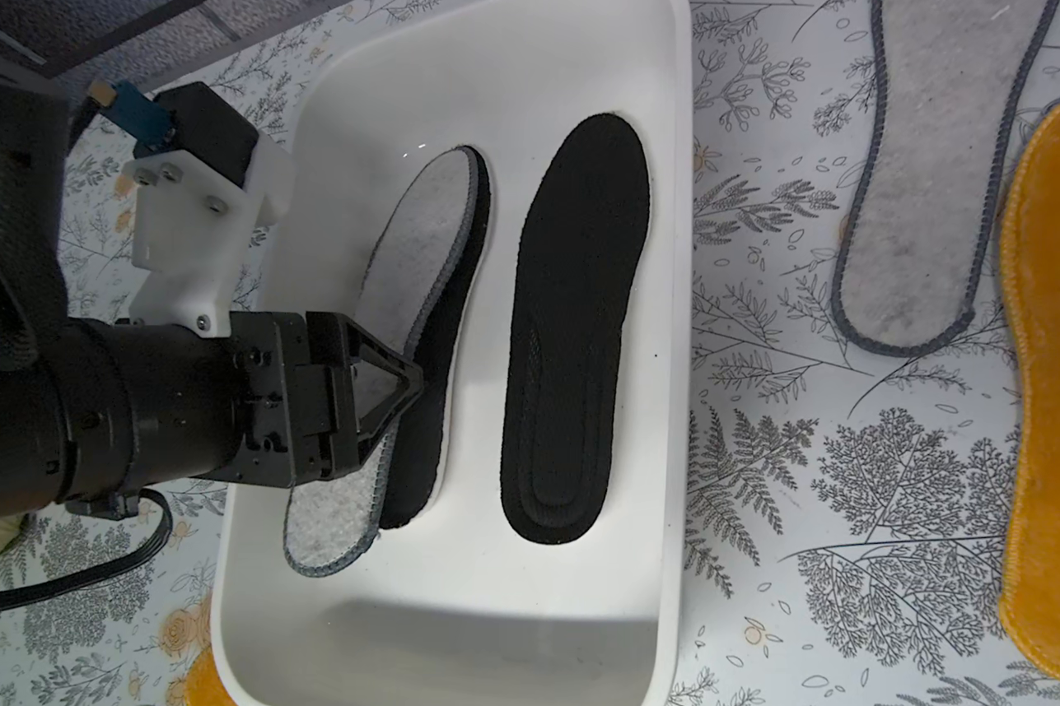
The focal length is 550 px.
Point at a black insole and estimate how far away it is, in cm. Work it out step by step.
Position in the image: (582, 239)
Endpoints: (536, 542), (602, 113)
Span in pixels = sqrt((602 - 536)^2 + (542 - 113)^2) = 434 px
Physical span ≈ 23.7 cm
Distance from the camera = focal length * physical span / span in pixels = 550 * 23.7 / 434 = 30.0 cm
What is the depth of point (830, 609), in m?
0.250
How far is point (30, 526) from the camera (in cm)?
47.2
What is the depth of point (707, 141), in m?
0.317
